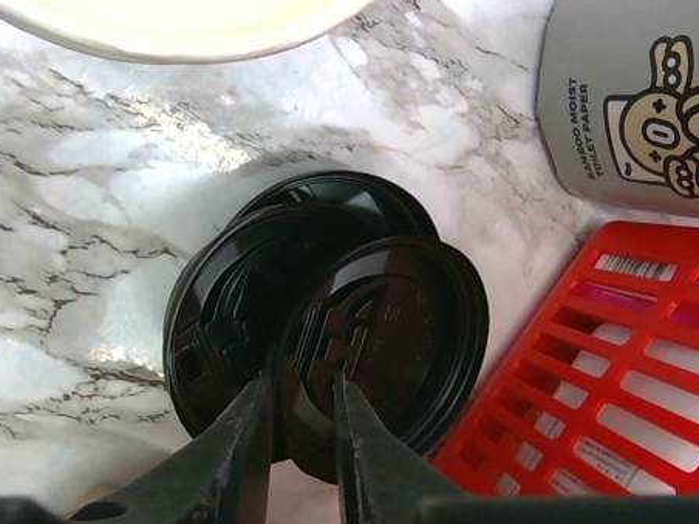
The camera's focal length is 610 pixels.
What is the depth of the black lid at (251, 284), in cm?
19.0
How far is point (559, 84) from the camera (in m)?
0.229
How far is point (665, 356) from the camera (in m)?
0.210
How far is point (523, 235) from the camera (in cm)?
26.8
